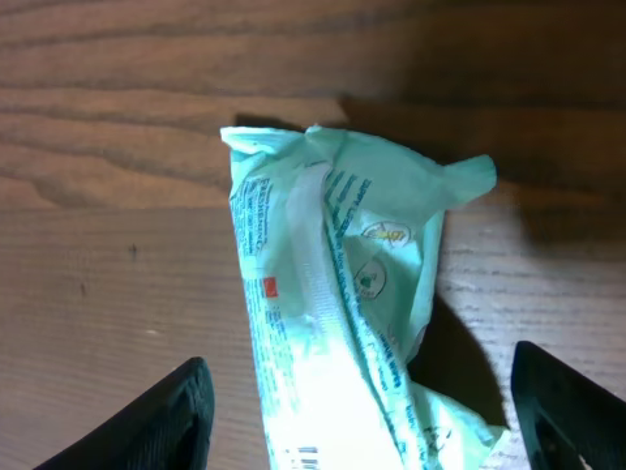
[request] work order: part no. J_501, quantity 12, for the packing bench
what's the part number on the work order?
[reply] the part number is J_501.
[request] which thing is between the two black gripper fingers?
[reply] the crinkled pale green packet is between them.
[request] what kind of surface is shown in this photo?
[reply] a brown wooden surface
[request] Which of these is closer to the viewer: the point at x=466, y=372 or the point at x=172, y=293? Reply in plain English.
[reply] Closer: the point at x=466, y=372
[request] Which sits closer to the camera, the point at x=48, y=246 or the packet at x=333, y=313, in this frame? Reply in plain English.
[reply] The closer one is the packet at x=333, y=313.
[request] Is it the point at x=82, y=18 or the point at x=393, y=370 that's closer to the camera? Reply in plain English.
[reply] The point at x=393, y=370 is closest.
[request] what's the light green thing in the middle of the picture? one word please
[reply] packet
